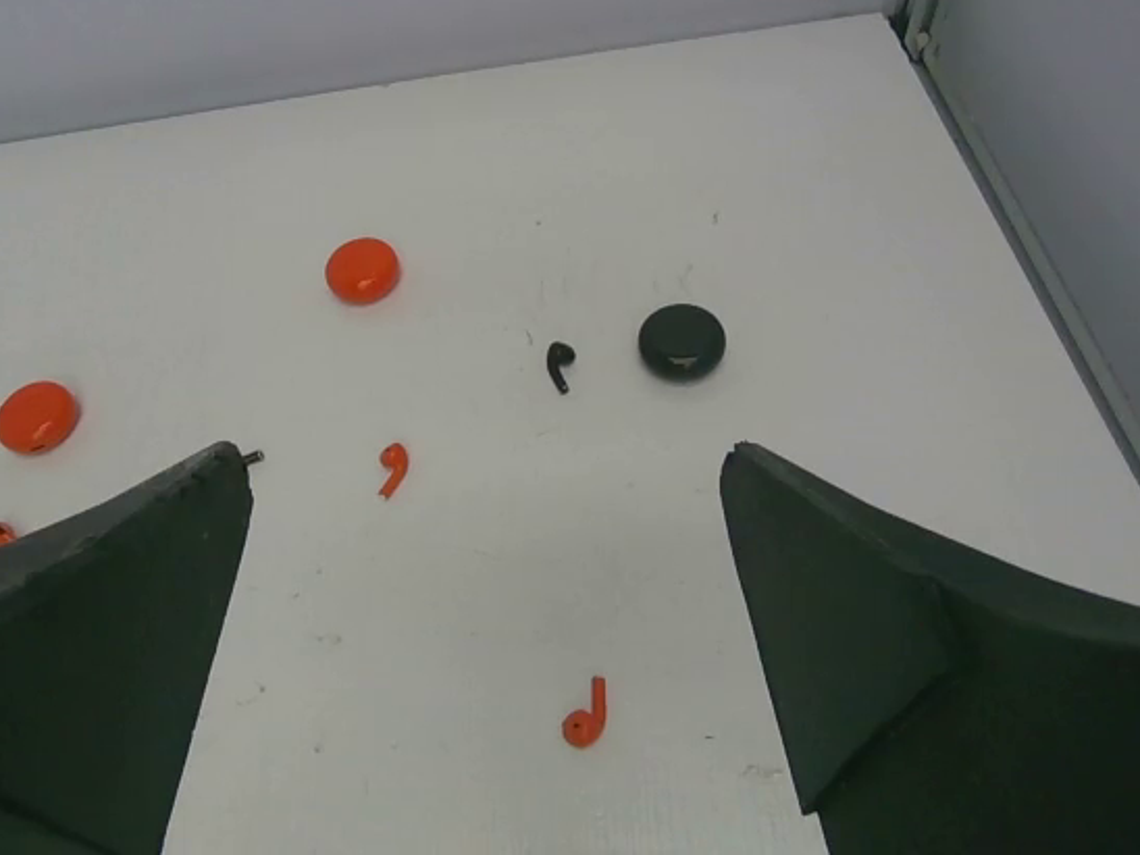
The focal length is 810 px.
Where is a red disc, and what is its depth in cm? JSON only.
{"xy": [363, 267], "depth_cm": 53.0}
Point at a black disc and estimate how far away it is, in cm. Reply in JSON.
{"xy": [683, 340], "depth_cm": 45.8}
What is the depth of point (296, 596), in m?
0.422
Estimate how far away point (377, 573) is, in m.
0.423
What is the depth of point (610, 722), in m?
0.362
